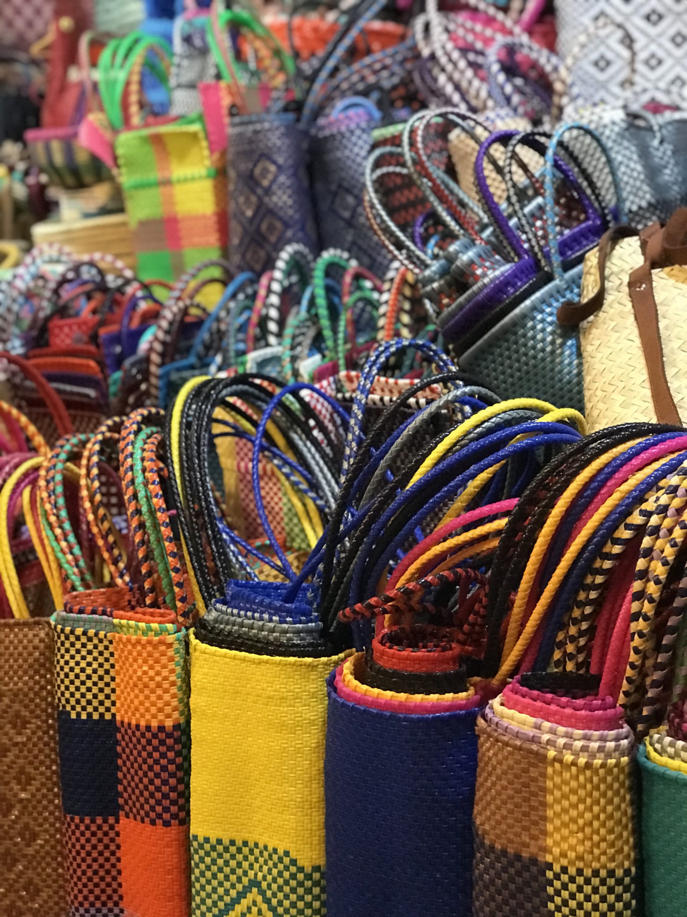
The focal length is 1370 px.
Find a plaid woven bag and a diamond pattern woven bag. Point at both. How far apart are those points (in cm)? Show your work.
Plaid woven bag: at (172, 196), depth ~ 307.3 cm
Diamond pattern woven bag: at (345, 185), depth ~ 286.9 cm
Difference in the image plane ~ 38.7 cm
Depth difference = 307.3 - 286.9 = 20.4 cm
Distance = sqrt(difference in the image plane**2 + depth difference**2) = sqrt(38.7**2 + 20.4**2) = 43.7 cm
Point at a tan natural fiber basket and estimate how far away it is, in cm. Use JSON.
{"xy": [90, 236], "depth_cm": 333.4}
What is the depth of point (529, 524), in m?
1.826
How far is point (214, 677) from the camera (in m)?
1.923
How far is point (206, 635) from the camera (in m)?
1.938
